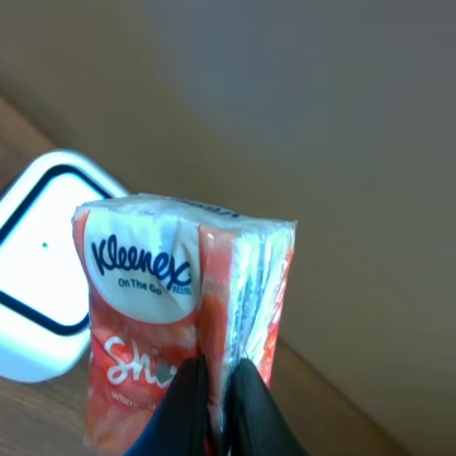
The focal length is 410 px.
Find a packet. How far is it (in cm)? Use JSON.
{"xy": [185, 260], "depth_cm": 8.9}
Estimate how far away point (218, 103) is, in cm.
26.6
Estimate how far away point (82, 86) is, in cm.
28.6
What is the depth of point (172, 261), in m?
0.09
